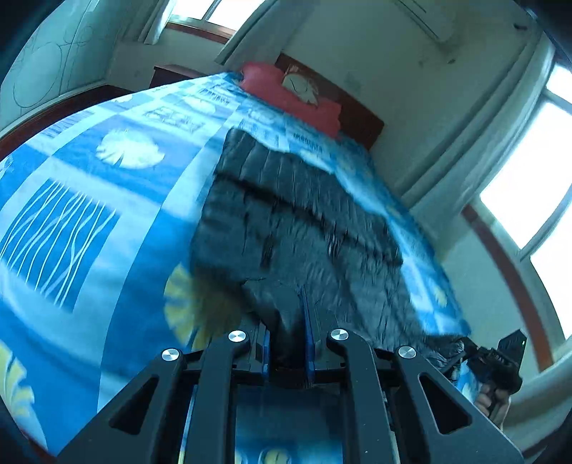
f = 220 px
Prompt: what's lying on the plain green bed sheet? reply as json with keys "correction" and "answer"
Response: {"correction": "the sheet isn't plain green, it's blue and white with a pattern", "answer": "a dark quilted garment, plus pillows by the headboard"}

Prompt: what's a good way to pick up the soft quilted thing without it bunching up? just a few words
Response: grip two corners and lift evenly

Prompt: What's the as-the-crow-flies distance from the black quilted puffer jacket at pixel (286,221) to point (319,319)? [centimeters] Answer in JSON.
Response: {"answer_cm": 29.9}

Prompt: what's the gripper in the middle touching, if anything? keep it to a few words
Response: the edge of the dark quilted garment

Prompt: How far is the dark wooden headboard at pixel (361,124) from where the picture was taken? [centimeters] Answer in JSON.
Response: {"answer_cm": 170.6}

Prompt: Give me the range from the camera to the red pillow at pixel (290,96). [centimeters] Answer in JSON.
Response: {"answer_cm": 126.5}

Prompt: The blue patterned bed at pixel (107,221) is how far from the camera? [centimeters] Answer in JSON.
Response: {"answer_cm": 20.0}

